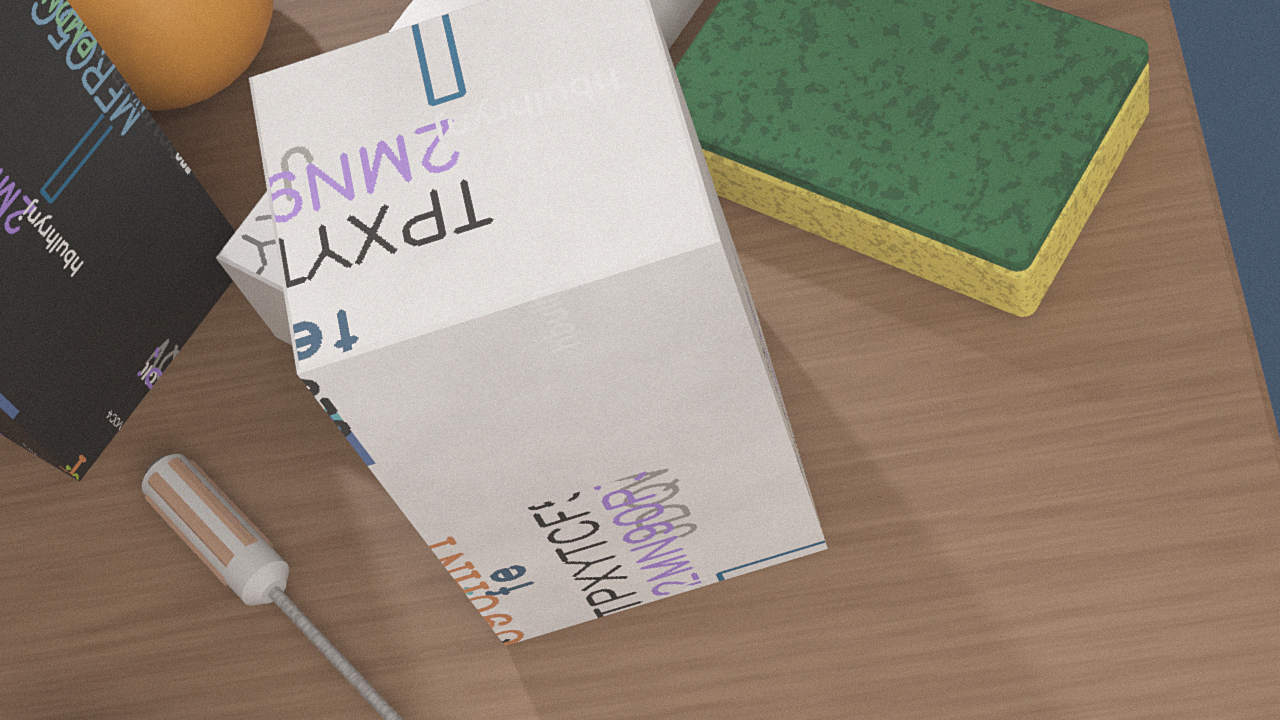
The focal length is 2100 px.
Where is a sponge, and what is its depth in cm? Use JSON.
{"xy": [920, 128], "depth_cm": 46.9}
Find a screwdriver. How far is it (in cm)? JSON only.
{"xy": [237, 553], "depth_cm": 47.1}
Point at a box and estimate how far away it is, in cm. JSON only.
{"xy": [532, 308], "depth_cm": 34.8}
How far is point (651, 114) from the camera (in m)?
0.358
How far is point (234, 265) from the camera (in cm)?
47.7
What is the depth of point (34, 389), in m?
0.477
